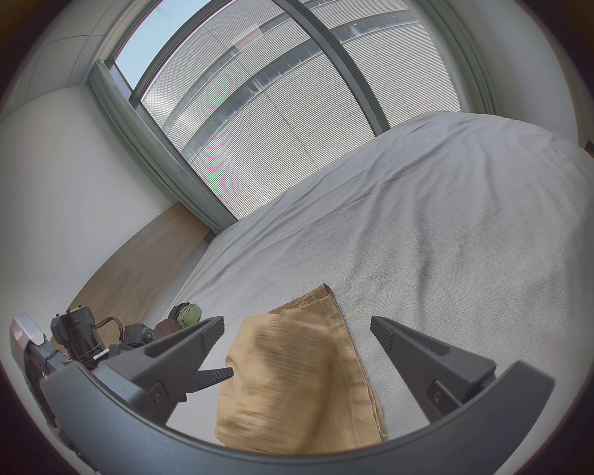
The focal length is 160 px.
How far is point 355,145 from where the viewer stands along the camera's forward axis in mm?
1033

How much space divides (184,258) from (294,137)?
120.6cm

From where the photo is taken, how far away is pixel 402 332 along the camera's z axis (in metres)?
0.061

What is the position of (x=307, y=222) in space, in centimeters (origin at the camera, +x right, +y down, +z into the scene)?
(3.7, -4.9, 51.6)

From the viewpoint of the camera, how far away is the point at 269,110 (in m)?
0.929

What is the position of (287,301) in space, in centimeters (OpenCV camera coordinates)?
(-1.8, 12.8, 31.1)

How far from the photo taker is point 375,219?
1.074ft

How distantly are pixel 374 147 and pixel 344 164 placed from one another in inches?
7.13

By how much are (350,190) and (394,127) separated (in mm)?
751

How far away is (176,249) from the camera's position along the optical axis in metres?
1.035

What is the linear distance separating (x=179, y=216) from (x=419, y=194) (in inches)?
60.52

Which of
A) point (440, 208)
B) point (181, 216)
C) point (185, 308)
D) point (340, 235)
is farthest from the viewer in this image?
point (181, 216)

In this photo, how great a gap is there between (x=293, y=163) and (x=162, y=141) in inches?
45.47

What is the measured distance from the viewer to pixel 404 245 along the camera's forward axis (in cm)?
23.7

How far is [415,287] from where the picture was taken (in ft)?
0.586

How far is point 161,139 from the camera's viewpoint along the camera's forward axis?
3.219 feet

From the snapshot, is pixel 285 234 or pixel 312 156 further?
pixel 312 156

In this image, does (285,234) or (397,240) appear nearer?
(397,240)

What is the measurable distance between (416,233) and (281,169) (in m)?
1.112

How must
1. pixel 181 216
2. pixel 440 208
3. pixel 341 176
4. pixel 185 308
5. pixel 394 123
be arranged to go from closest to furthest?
1. pixel 440 208
2. pixel 185 308
3. pixel 341 176
4. pixel 394 123
5. pixel 181 216

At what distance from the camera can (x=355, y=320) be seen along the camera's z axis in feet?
0.661

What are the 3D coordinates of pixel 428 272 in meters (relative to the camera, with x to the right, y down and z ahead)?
(0.182, 0.048, 0.179)

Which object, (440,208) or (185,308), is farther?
(185,308)
